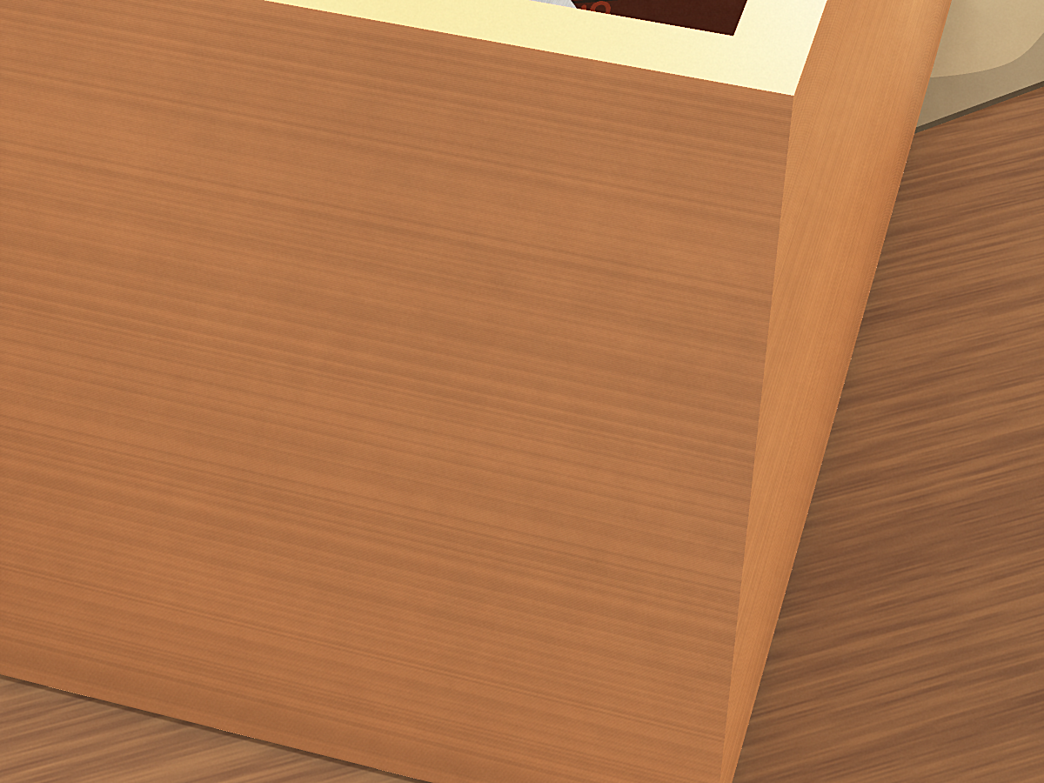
Question: How far off is the spot at pixel (685, 524) from whoever took this picture?
Answer: 44.9 cm

Question: The spot at pixel (819, 461) and the spot at pixel (13, 102): which of them is farther from the lens?
Answer: the spot at pixel (819, 461)

Question: What depth would a depth sensor at the camera report for the spot at pixel (237, 245)?
Answer: 43.1 cm

